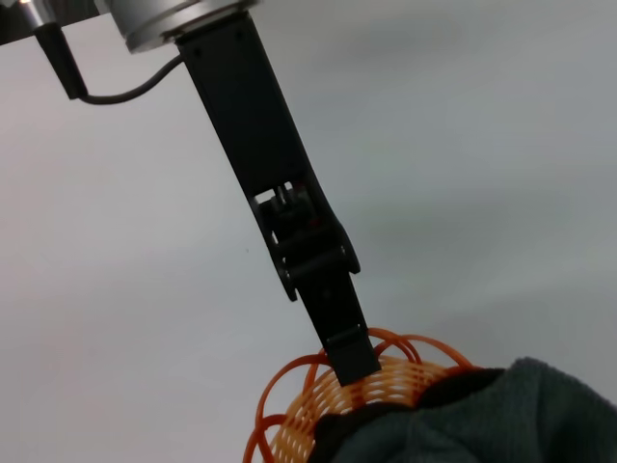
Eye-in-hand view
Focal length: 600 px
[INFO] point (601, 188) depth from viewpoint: 0.358 m
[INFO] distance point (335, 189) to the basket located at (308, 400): 0.190 m
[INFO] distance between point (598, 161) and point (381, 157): 0.129 m
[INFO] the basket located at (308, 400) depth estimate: 0.208 m
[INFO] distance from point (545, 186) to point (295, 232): 0.242 m
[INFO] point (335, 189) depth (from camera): 0.377 m
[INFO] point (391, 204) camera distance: 0.370 m
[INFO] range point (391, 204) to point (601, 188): 0.122 m
